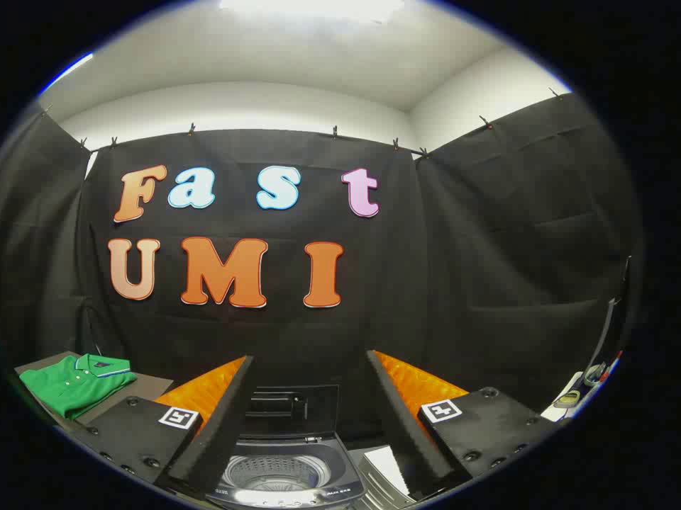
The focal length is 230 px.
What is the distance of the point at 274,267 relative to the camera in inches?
38.23

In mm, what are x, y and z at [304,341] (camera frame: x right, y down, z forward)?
(-151, 441, 963)

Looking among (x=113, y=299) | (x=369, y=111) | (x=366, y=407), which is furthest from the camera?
(x=369, y=111)

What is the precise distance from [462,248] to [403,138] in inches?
68.49

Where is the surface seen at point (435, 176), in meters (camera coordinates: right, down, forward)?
(0.574, -0.534, 1.230)

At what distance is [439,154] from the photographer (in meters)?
1.250

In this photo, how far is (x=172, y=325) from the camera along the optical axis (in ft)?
2.661

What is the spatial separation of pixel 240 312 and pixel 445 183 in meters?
1.301

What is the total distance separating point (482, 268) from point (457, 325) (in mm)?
321

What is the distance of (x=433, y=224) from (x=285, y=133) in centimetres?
98.9

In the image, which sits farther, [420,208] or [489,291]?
[420,208]

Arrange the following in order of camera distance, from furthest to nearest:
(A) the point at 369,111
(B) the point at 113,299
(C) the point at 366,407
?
(A) the point at 369,111
(C) the point at 366,407
(B) the point at 113,299

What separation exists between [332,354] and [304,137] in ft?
4.301

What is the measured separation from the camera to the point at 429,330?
1.067 metres

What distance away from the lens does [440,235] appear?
1.128 m

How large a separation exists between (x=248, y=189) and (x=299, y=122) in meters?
1.266

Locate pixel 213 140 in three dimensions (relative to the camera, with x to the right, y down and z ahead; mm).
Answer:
(-663, -742, 994)

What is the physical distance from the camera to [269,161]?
1055mm

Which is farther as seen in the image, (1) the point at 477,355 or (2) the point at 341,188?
(2) the point at 341,188

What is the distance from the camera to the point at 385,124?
2.068 metres

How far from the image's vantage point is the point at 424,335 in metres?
1.092

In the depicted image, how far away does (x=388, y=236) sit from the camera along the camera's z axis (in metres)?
1.140
